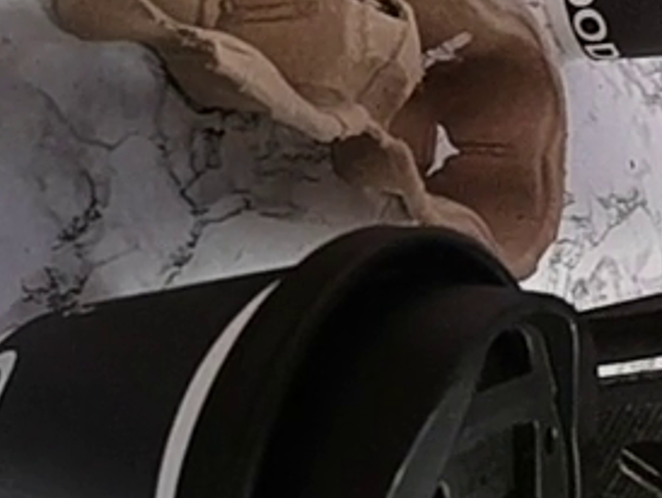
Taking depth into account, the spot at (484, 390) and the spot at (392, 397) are 1.5 cm apart.
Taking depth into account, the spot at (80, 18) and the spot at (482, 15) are 15.2 cm apart.
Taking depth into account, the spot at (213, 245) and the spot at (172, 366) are 12.7 cm apart.
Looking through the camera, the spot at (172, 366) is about 10.7 cm away.
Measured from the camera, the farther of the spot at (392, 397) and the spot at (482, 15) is the spot at (482, 15).
